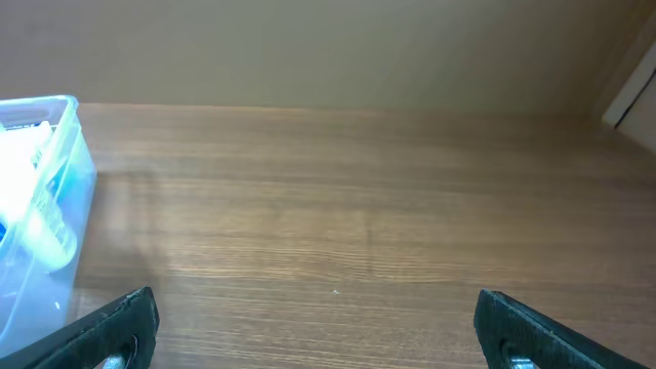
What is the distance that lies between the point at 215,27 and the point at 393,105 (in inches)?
12.88

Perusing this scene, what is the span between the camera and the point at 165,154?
0.47 metres

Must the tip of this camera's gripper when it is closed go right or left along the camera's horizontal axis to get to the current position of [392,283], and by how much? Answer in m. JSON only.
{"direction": "right", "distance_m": 0.062}

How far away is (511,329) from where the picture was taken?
3.13 inches

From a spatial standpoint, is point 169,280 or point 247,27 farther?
point 247,27

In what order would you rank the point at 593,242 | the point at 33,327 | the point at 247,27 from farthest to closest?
1. the point at 247,27
2. the point at 593,242
3. the point at 33,327

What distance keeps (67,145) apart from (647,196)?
2.240 feet

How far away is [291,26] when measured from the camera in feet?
1.73

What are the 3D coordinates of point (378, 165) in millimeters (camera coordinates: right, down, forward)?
(75, -25, 464)

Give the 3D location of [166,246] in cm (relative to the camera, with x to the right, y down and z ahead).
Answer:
(-15.8, 6.3, 33.0)

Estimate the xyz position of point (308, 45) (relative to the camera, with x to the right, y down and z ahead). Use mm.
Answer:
(-28, -226, 545)

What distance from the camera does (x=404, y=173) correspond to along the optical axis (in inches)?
17.69

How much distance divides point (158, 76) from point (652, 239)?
0.73 meters

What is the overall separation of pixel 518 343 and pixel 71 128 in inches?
16.28

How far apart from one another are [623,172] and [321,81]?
1.569 ft

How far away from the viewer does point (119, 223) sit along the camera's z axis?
1.159 feet

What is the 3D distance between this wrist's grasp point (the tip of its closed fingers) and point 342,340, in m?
0.19

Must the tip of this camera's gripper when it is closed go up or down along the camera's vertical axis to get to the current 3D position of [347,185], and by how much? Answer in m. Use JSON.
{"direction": "up", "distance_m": 0.032}

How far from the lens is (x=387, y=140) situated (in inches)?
20.57

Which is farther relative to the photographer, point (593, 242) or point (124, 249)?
point (593, 242)

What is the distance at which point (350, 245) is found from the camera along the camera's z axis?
0.34 m

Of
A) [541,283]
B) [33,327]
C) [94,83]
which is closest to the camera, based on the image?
[33,327]

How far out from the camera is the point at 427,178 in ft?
1.45

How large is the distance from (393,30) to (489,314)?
52.5 cm

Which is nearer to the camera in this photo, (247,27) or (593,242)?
(593,242)

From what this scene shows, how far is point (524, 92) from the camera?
23.27 inches

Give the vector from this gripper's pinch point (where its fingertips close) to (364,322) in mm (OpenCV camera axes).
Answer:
(32, 79, 177)
